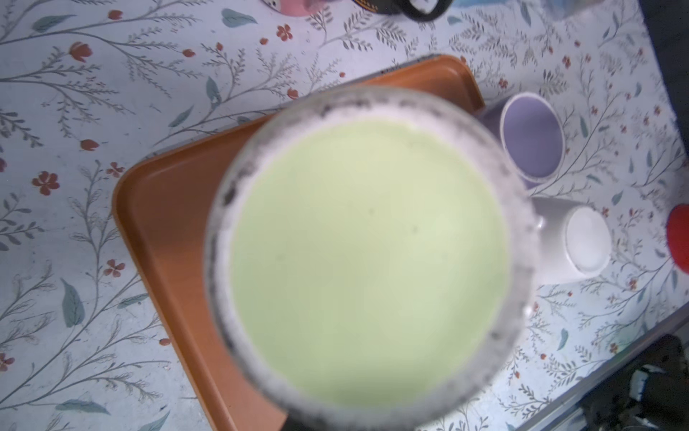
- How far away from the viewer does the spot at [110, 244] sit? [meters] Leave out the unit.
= 0.197
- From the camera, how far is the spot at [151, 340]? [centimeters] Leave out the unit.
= 19.9
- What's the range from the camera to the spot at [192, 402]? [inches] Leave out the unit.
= 8.0
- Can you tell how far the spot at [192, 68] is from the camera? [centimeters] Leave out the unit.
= 22.4
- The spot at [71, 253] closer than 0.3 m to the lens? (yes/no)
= Yes.
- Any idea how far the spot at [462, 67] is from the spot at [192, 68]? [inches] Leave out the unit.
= 11.4
